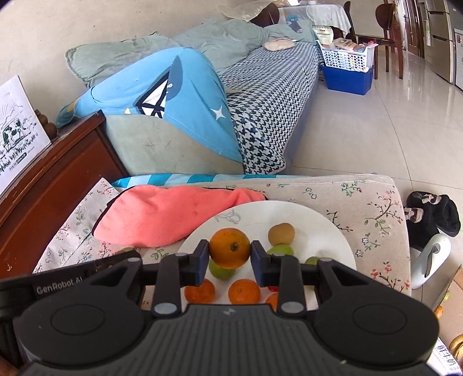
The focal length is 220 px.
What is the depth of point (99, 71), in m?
0.559
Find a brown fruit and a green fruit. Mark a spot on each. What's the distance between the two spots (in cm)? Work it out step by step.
Brown fruit: pixel (280, 234), depth ≈ 22.6 cm
Green fruit: pixel (220, 274), depth ≈ 21.3 cm
Difference across the image ≈ 7.6 cm
Depth difference = 22.6 - 21.3 = 1.3 cm
Straight-line distance = √(difference across the image² + depth difference²) = √(7.6² + 1.3²) = 7.7 cm
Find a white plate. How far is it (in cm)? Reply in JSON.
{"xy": [317, 237], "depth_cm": 22.7}
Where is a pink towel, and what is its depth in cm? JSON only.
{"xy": [147, 216], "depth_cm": 31.2}
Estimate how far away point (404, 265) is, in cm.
17.2
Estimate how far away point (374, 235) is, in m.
0.211
